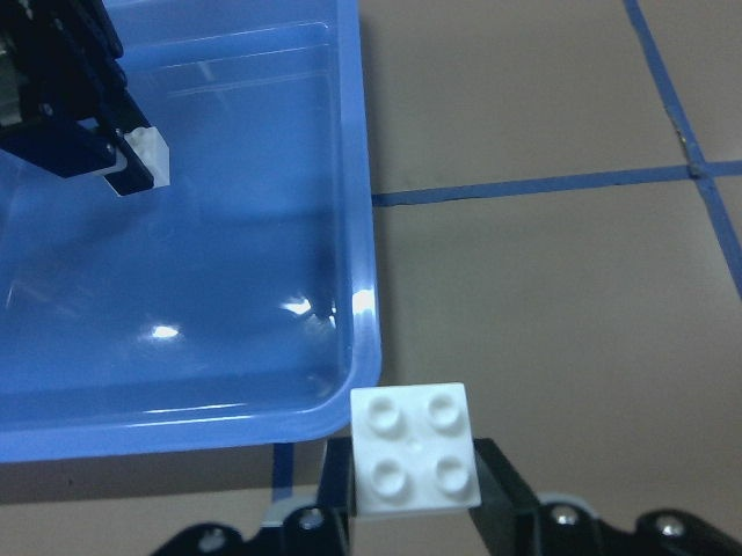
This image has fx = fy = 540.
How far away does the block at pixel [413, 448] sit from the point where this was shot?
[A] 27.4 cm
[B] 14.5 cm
[B] 14.5 cm
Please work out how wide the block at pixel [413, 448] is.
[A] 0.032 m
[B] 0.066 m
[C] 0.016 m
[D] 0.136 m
[A] 0.032 m
